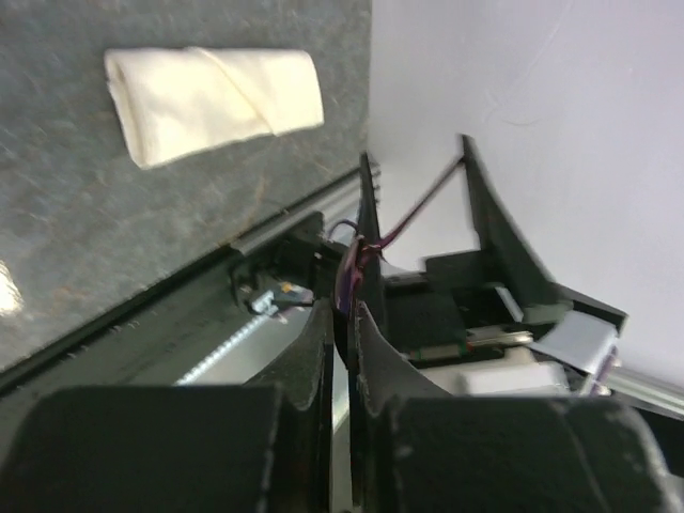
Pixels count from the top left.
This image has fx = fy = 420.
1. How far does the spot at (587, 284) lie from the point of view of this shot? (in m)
About 0.708 m
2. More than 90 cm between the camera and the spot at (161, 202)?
No
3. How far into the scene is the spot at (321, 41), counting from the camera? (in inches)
About 21.6 in
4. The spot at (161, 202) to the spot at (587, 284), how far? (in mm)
About 668 mm
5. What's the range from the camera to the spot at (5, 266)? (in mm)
About 304 mm
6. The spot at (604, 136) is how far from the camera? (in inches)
About 23.3 in
